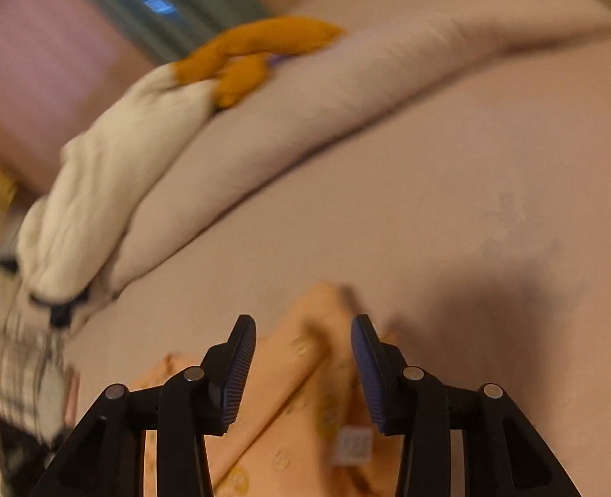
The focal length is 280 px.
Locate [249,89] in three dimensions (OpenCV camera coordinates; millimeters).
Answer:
(-89, -251, 380)

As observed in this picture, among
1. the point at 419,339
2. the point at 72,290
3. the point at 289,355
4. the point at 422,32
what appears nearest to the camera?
the point at 419,339

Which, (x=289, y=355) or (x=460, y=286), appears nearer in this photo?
(x=460, y=286)

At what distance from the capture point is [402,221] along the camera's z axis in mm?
199

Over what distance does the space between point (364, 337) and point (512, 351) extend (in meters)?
0.095

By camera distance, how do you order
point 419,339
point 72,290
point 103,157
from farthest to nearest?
point 72,290 → point 103,157 → point 419,339

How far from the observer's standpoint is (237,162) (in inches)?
11.59

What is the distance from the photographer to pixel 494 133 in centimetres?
18.6

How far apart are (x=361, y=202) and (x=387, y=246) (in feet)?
0.173

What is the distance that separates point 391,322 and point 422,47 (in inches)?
10.30

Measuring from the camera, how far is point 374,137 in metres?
0.263

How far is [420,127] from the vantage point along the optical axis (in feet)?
0.770

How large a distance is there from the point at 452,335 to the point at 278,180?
0.820 feet

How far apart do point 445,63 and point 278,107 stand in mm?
190

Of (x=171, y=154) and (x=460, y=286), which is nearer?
(x=460, y=286)

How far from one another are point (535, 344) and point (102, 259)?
1.880 feet

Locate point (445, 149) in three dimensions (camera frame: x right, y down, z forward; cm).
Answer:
(12.1, -8.6, 20.7)

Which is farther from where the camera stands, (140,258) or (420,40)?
(140,258)

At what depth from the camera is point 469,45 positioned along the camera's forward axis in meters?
0.197

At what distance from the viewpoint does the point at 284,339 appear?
18.3 centimetres

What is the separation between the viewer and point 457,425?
0.063 meters

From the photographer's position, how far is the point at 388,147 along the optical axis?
24.5 centimetres

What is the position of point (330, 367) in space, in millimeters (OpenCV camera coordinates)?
(15, 73, 158)
